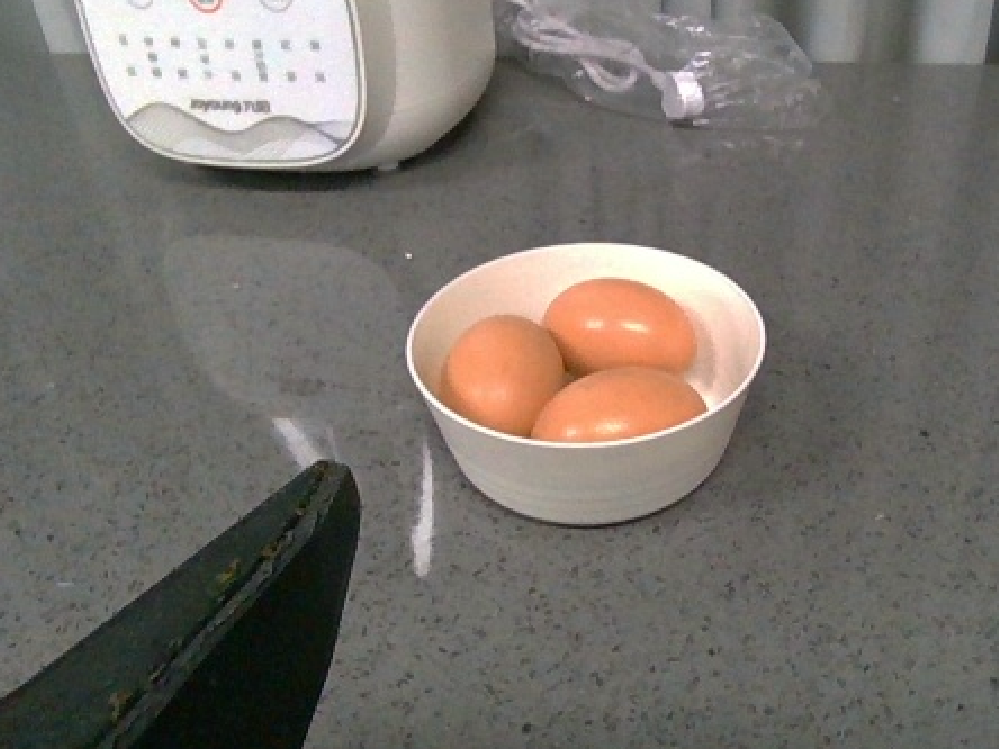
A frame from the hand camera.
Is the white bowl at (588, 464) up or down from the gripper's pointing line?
down
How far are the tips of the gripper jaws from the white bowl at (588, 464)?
6.5 inches
